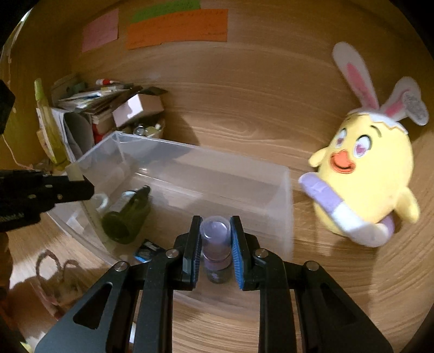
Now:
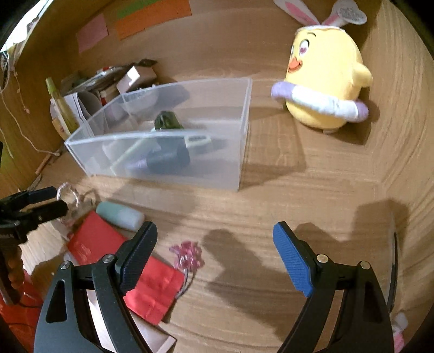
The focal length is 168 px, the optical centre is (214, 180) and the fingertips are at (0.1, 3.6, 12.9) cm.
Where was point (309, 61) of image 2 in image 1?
[362, 167]
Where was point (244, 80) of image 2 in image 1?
[279, 168]
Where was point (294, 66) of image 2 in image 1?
[341, 165]
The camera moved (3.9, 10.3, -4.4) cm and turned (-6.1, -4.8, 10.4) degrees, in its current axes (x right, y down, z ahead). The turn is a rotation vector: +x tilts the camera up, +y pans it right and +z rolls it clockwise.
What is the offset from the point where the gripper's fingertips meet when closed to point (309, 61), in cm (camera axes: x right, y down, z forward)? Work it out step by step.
Match in image 1: (362, 167)
Lens distortion: too large to triangulate
Depth ≈ 15.3 cm
Right of the camera ≈ 12.6 cm
Down from the camera ≈ -15.7 cm
From the fingertips = (right, down, depth) - fingertips = (12.6, -15.7, 15.3) - (0.1, 3.6, 12.9) = (12.5, -19.3, 2.4) cm
Between the fingers? no
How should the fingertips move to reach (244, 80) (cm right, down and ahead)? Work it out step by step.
Match in image 1: (279, 168)
Lens distortion: too large to triangulate
Depth ≈ 21.9 cm
Right of the camera ≈ 4.6 cm
Down from the camera ≈ -15.1 cm
From the fingertips = (right, down, depth) - fingertips = (4.6, -15.1, 21.9) - (0.1, 3.6, 12.9) = (4.5, -18.7, 9.0) cm
Between the fingers? no
